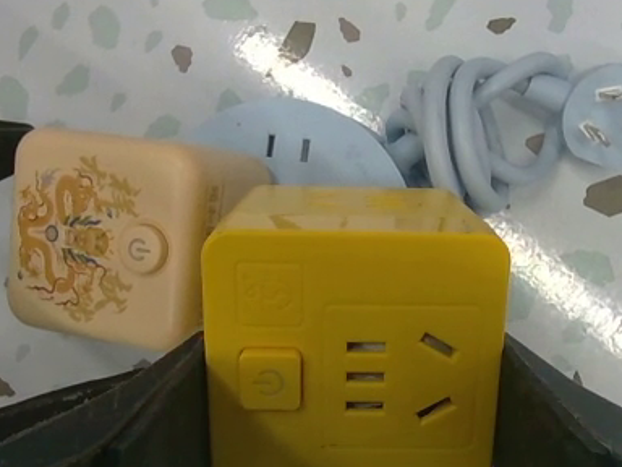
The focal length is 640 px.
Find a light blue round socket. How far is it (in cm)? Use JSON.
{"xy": [617, 114], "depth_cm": 23.2}
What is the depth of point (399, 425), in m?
0.128
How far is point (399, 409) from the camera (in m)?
0.127
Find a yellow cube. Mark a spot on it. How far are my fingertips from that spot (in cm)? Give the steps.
Where the fingertips would meet: pixel (353, 347), depth ≈ 14.9 cm
Yellow cube: pixel (355, 300), depth ≈ 12.1 cm
Forward = object depth - fingertip depth = 12.1 - 14.9 = -2.8 cm
Right of the fingertips ≈ 0.1 cm
Down from the fingertips ≈ -1.2 cm
Total distance = √(forward² + right² + down²) = √((-2.8)² + 0.1² + (-1.2)²) = 3.0 cm
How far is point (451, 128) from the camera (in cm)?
20.2
